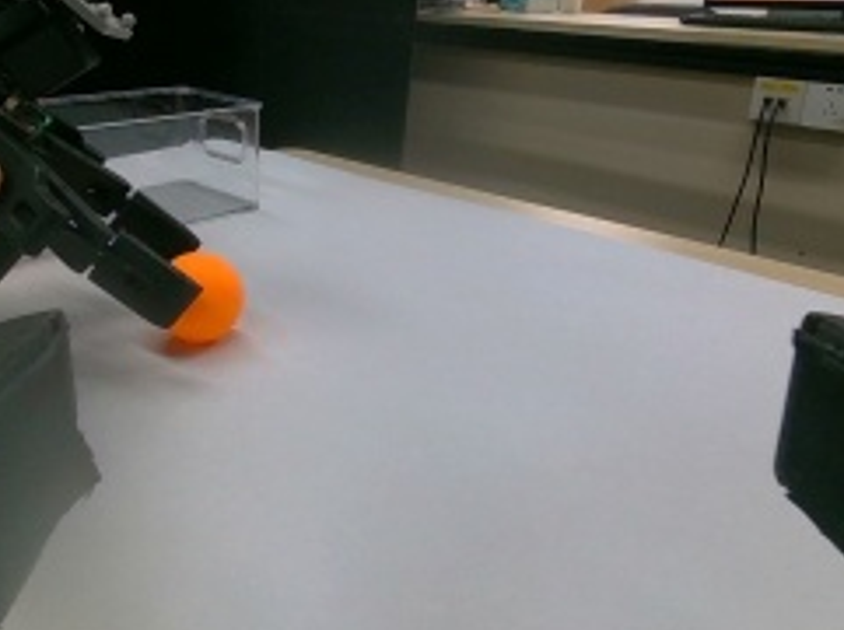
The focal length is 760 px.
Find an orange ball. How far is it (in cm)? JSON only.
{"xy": [211, 316], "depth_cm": 32.4}
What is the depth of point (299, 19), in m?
1.116
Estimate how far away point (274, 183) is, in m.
0.586
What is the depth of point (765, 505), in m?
0.242
